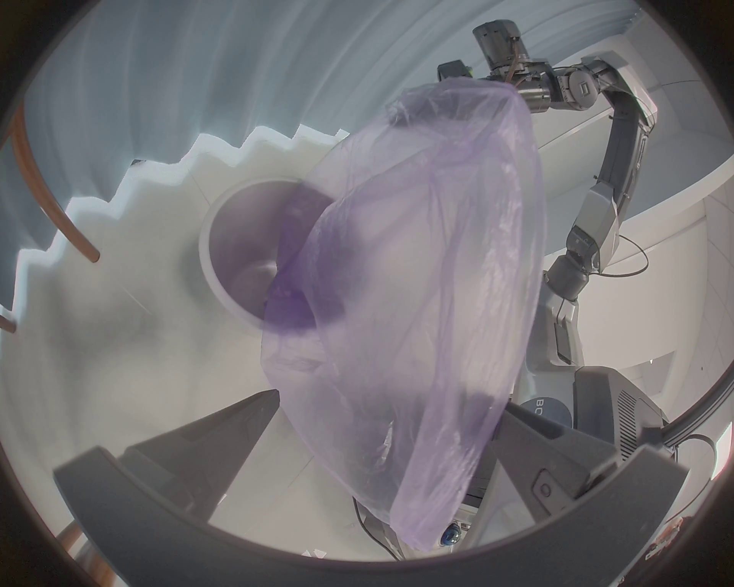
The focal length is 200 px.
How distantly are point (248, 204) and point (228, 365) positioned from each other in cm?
30.0

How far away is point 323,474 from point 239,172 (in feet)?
2.666

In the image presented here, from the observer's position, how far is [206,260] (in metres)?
0.158

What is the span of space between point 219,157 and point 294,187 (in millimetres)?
442

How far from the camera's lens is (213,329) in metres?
0.331

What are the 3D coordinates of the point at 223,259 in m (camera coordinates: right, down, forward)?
(-0.224, -0.054, 0.266)

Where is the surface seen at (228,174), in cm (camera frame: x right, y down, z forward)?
(-38.9, -33.7, 43.5)

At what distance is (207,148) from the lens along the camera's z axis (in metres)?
0.407

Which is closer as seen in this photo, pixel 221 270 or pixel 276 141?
pixel 221 270

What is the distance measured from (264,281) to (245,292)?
2.02 inches

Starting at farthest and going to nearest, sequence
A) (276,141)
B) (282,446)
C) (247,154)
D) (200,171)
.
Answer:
(276,141), (247,154), (200,171), (282,446)

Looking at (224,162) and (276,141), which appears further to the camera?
(276,141)

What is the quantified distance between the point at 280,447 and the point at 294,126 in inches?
35.87

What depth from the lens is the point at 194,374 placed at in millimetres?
284

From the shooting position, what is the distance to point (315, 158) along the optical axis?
0.646 metres

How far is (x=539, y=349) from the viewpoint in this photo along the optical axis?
0.230m

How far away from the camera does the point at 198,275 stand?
13.38 inches

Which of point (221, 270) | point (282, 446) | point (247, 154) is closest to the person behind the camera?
point (221, 270)

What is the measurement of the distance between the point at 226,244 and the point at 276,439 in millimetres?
381

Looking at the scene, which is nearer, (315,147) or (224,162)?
(224,162)

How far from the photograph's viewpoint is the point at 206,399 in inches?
11.10

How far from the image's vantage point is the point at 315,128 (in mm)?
638

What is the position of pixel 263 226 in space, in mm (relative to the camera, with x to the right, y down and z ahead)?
(-181, -120, 313)
